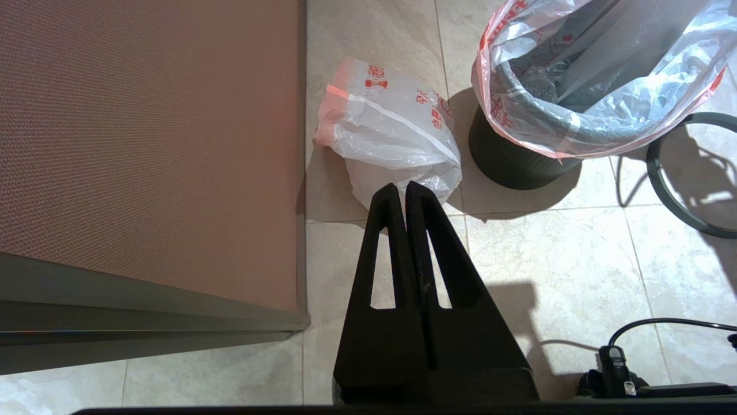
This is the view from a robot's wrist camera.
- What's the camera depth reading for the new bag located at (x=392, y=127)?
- The camera is 48.7 cm from the new bag located at (x=392, y=127).
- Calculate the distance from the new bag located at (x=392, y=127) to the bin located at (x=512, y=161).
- Close to 25.7 cm.
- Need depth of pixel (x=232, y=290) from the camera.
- Roughly 35.8 cm.
